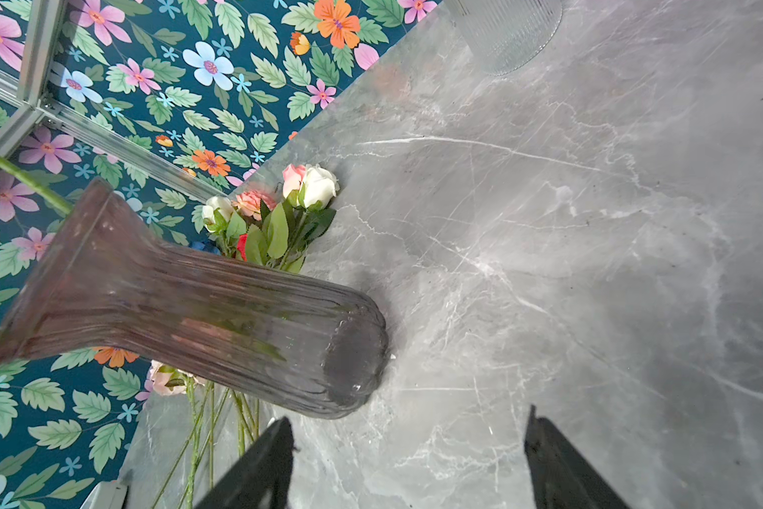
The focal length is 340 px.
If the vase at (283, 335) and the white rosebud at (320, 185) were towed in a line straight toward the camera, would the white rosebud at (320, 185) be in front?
no

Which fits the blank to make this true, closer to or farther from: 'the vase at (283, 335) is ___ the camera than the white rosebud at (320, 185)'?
closer to

